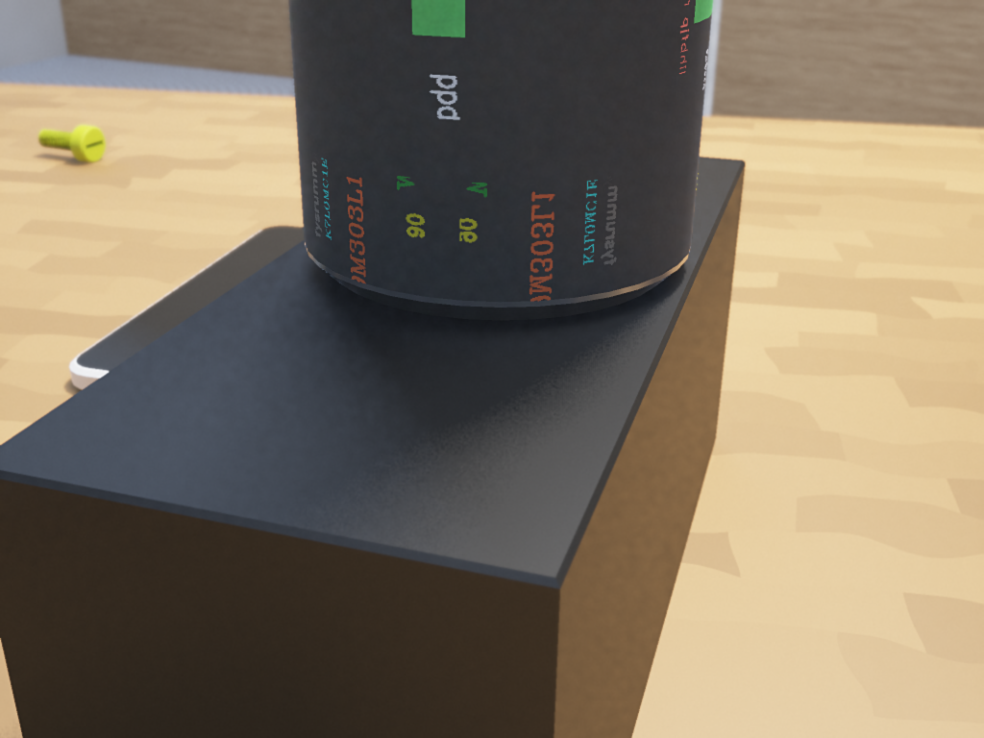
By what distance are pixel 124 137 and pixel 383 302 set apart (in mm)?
508

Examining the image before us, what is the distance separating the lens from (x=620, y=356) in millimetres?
175

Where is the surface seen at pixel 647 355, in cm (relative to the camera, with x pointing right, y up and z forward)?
(2.4, 0.2, 17.5)

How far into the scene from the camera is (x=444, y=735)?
0.136 metres

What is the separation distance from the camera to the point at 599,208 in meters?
0.179

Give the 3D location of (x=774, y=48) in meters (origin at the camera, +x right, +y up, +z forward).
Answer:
(0.826, 0.938, 3.253)

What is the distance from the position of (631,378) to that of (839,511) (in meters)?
0.143

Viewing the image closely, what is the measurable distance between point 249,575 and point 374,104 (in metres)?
0.078

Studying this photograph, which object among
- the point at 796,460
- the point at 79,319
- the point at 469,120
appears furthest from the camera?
the point at 79,319

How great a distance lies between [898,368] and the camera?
36.8cm

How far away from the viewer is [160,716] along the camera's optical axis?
0.150 metres

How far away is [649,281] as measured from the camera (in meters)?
0.192

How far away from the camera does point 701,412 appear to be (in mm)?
264

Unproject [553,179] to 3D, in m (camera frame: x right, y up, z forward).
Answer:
(0.010, 0.030, 0.174)

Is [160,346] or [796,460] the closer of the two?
[160,346]

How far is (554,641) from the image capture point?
124 millimetres

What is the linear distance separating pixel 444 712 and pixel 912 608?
155 mm

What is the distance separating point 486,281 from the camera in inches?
7.10

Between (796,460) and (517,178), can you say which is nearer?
(517,178)

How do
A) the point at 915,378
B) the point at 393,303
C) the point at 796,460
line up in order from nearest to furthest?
the point at 393,303 < the point at 796,460 < the point at 915,378

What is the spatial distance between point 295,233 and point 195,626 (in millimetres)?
337

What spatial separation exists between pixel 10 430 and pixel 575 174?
0.219 m
